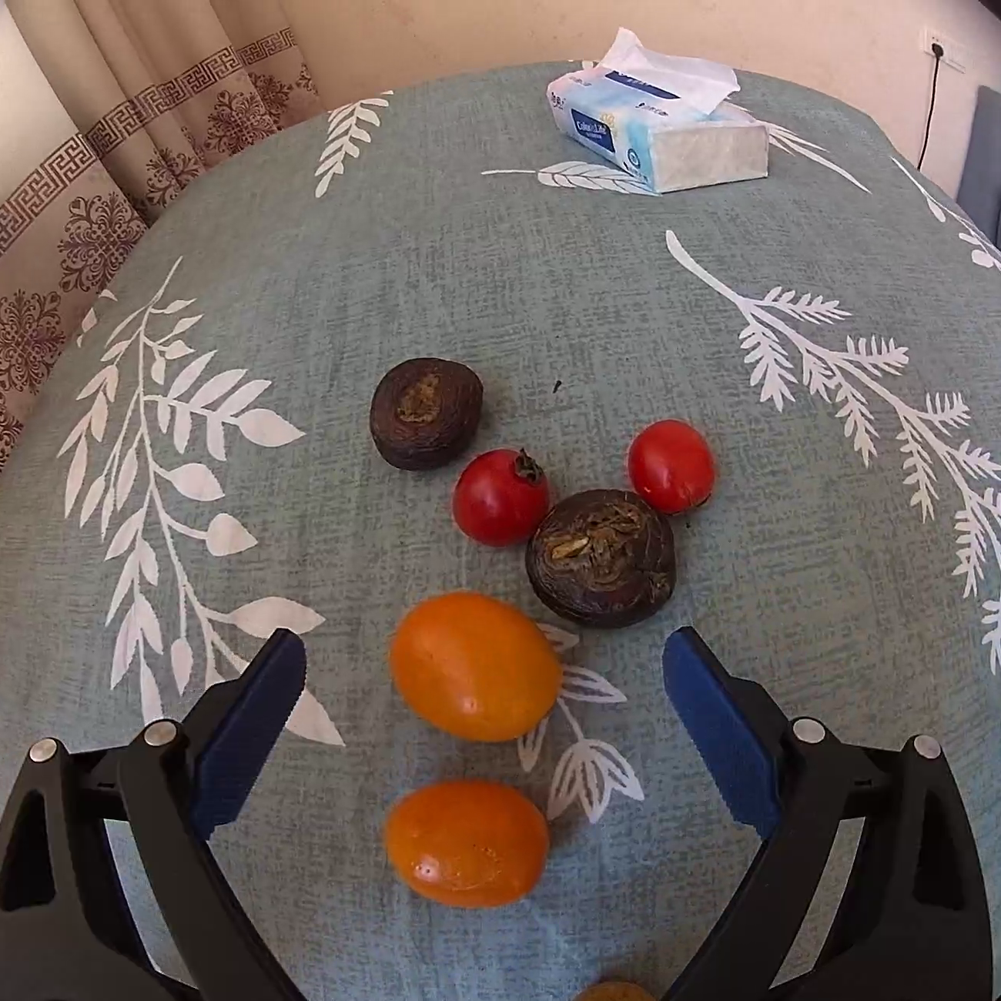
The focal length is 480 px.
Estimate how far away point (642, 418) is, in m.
0.154
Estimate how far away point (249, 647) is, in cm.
15.0
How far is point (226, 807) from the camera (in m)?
0.065
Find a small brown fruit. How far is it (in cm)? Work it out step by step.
Pixel: (427, 404)
Opposite edges: (415, 470), (434, 359)
Apparent span = sqrt((434 - 415)^2 + (470 - 359)^2) = 113 px
Real span: about 3.8 cm
Depth = focal length * real span / apparent span = 480 * 3.8 / 113 = 16.1 cm
